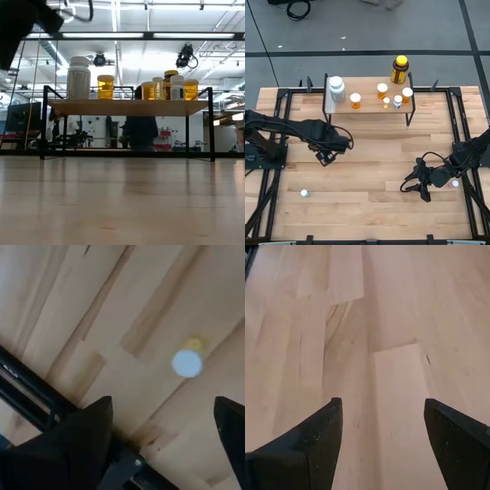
### How far is it, along the gripper's heading, from the fingertips to the white-capped amber bottle near (187,362), in centimeters? No need to be exact.
10 cm.

